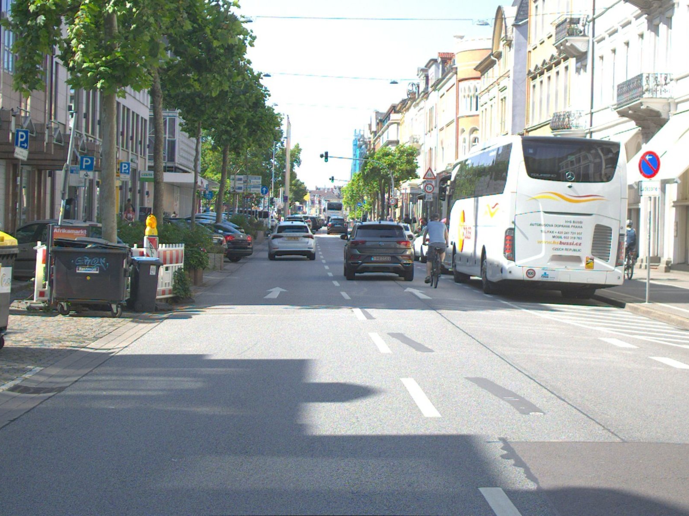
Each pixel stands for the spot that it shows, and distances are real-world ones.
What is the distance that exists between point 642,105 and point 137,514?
45.8m

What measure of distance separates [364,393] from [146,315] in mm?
10779

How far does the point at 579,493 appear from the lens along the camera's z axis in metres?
8.30

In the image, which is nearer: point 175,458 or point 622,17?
point 175,458

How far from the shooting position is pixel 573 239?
99.7 feet

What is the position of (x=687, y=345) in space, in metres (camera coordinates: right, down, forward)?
(4.64, 1.18, 20.08)

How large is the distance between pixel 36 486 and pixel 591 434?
14.0 ft

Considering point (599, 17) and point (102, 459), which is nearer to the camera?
point (102, 459)

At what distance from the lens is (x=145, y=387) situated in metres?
13.7

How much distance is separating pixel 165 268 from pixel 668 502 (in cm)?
1779

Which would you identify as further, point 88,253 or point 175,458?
point 88,253

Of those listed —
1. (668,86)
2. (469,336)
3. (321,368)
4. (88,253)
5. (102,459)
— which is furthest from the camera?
(668,86)

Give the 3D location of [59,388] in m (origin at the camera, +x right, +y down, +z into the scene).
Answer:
(-2.66, 1.22, 13.74)

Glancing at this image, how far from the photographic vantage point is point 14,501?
7.87 m

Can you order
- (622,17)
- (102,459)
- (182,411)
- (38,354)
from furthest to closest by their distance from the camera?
(622,17) → (38,354) → (182,411) → (102,459)

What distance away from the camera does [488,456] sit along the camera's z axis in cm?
953

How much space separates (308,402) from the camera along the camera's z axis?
40.7 feet

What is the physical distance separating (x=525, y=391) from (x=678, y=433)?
255cm

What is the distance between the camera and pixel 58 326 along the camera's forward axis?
67.9ft

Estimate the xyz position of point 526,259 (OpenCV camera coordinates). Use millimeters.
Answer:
(3730, 21, 30431)

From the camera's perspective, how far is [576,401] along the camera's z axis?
1258 centimetres

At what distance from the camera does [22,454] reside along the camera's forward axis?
31.4 ft

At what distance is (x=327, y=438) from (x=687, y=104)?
3972 centimetres
